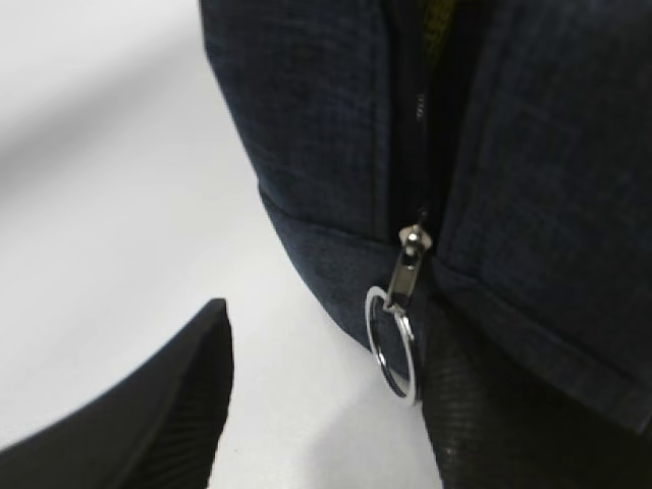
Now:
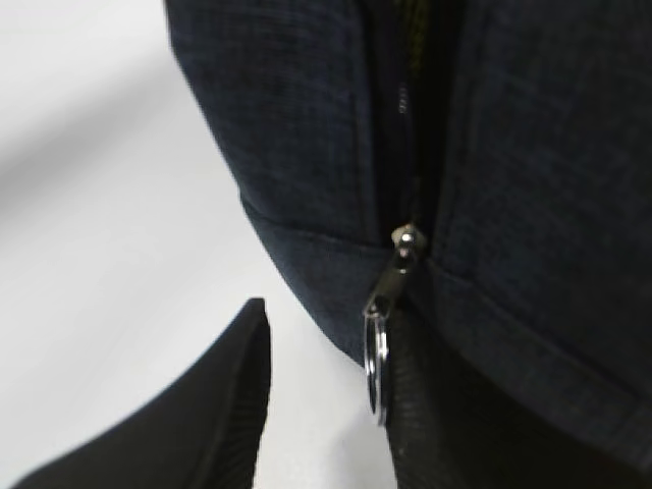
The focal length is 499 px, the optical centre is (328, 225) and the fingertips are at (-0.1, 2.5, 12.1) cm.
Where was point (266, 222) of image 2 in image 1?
[282, 215]
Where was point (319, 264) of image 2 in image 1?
[329, 255]
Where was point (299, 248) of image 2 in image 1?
[311, 240]
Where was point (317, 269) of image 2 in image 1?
[327, 260]
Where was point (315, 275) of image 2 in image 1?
[324, 265]
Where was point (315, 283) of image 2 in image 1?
[324, 273]
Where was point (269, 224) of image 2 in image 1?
[285, 217]
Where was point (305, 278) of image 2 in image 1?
[315, 268]
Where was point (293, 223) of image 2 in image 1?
[308, 217]
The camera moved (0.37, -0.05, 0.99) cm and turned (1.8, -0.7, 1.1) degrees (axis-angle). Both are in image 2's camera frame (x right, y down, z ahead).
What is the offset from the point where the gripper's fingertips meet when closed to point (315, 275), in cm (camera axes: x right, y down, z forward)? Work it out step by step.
Match in image 1: (324, 265)
Lens distortion: small
Without the rotation = (324, 265) rotated by (-1.8, 0.7, -1.1) degrees = (331, 281)
Shift in x = 331 - 315 = 16 px
Pixels from centre = 331 - 328 = 3 px
Depth = (focal length * move right - pixels from centre * move ahead) / shift = (499 * 0.37 - 3 * 0.99) / 16 = (184.63 - 2.97) / 16 = 181.66 / 16 = 11.4 cm
Right of the camera = (x - centre x) * depth / focal length = (315 - 328) * 11.4 / 499 = -0.3 cm
Down from the camera = (y - centre y) * depth / focal length = (275 - 225) * 11.4 / 499 = 1.1 cm
From the fingertips = (right, down, depth) - fingertips = (-0.3, 1.1, 11.4) - (-0.1, 2.5, 12.1) = (-0.2, -1.4, -0.7) cm
Between the fingers? maybe
